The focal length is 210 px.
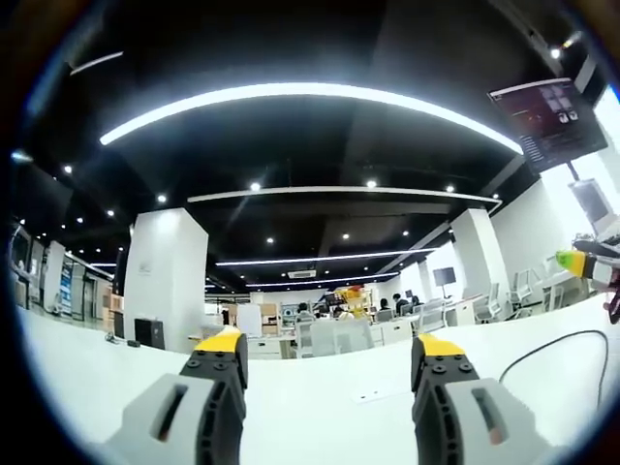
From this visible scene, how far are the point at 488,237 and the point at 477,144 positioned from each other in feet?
6.836

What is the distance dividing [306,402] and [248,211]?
137.02 inches

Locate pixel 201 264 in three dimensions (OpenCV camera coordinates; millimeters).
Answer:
(-2116, 443, 2992)

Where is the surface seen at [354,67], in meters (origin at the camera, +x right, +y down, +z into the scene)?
(0.273, -1.702, 1.483)

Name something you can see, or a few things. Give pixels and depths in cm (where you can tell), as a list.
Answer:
- white tabletop (97,360)
- long curved light strip (310,90): 132.1 cm
- black cable (543,346)
- broad white pillar (167,276): 204.6 cm

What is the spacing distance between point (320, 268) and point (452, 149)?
175.63 inches

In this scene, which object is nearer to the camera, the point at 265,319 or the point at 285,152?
the point at 285,152

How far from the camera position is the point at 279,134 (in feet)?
7.391

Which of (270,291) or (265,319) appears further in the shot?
(270,291)

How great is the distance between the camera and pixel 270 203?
11.001ft

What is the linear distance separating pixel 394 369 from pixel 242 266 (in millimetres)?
5483

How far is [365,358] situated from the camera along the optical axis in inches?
28.62

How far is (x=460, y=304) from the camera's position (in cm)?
244.8

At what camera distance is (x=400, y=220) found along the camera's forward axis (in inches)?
177.63

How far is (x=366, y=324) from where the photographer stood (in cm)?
145.6

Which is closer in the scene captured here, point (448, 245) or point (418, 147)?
point (418, 147)

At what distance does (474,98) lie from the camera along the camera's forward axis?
1591mm

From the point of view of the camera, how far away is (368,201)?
3.551 metres
